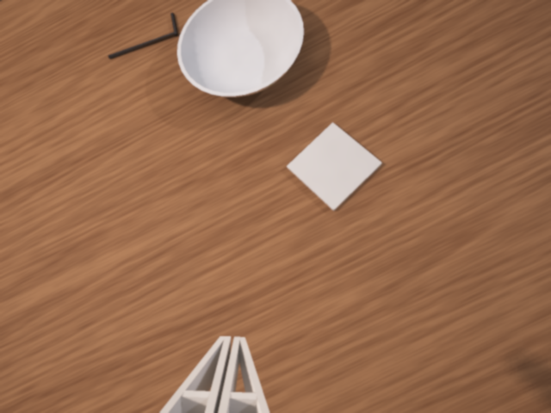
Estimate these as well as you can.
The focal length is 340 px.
Operator: Does the hand have to go higher or lower in its camera image to point at the tile at (334, 166)? Answer in JSON.
Robot: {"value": "up"}
Operator: How far is the hex key at (150, 41) from the fingertips, broken down into sideways, up-down and forward-back? Use cm. No need to be exact. Answer in JSON. Positive means left and down and forward.
Robot: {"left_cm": 11, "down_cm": -14, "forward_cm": 28}
Operator: In the wrist view, how should the gripper be shifted to sit in line with the spot at pixel (417, 383)? Use cm. No need to be exact. Answer in JSON. Use signs: + is left and down.
Robot: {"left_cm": -11, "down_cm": 10}
Operator: What's the left-right separation from the fingertips to the tile at (334, 166)? Use cm. No need to be exact. Answer in JSON. Count left as positive.
Robot: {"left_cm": -6}
Operator: Move the end effector until it points at the spot at pixel (448, 139) — how far in each direction, sideways and vertical? Use cm. No need to be exact. Answer in JSON. Use signs: + is left and down.
Robot: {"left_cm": -15, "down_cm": -5}
Operator: 12 centimeters forward along the gripper axis — would that still leave it short of the bowl at (239, 45)? Answer in JSON.
Robot: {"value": true}
Operator: What forward advance puts the fingertips level with the tile at (334, 166)? Use cm. No need to be exact. Answer in JSON.
Robot: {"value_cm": 18}
Operator: How far is it, along the gripper's heading, from the fingertips to the spot at pixel (448, 139)? Use cm. No need to be exact. Answer in JSON.
Robot: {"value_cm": 18}
